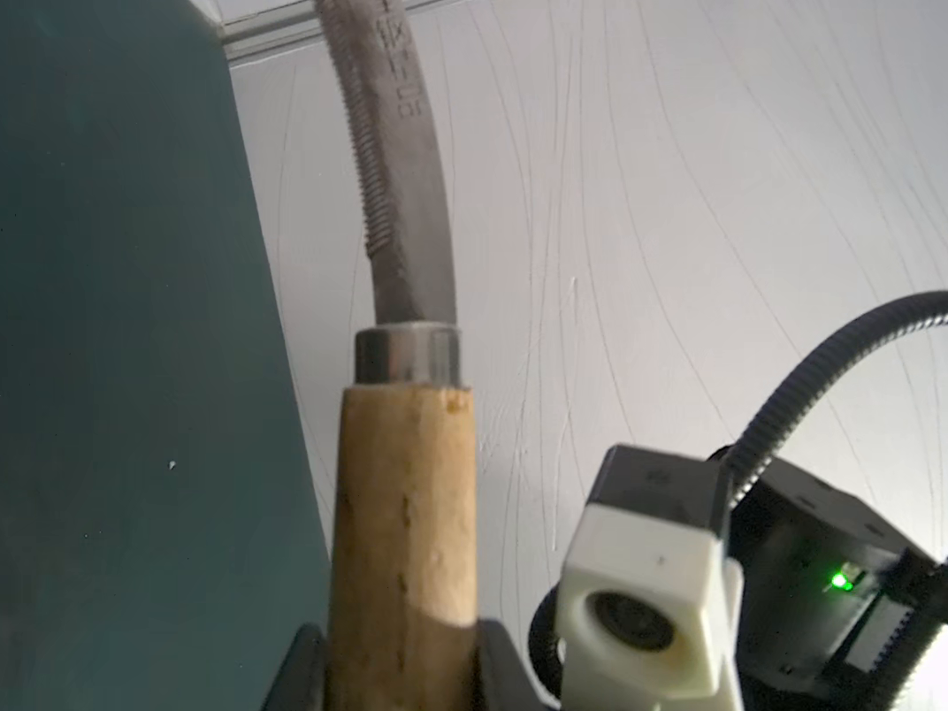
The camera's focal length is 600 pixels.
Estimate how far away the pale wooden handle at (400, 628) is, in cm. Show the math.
Real size ≈ 1.7 cm
Opposite edges: (329, 625), (473, 632)
Size in the image = sqrt((473 - 329)^2 + (632 - 625)^2) = 144 px
Distance from the camera = focal length * real size / size in the image = 600 * 1.7 / 144 = 7.1 cm
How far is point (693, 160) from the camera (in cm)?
60.8
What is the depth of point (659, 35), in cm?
61.1
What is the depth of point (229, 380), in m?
0.437
